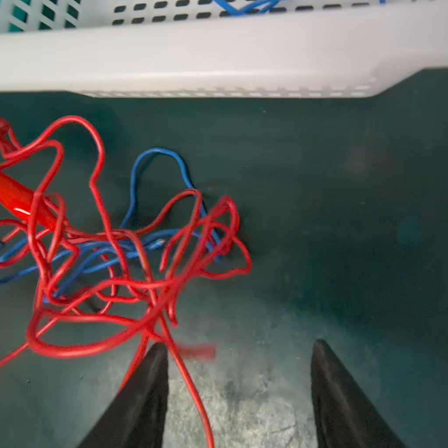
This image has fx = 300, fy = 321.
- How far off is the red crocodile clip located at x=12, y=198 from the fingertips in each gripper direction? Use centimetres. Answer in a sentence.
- Travel 11.6 centimeters to the left, 1.5 centimeters up and 7.5 centimeters forward.
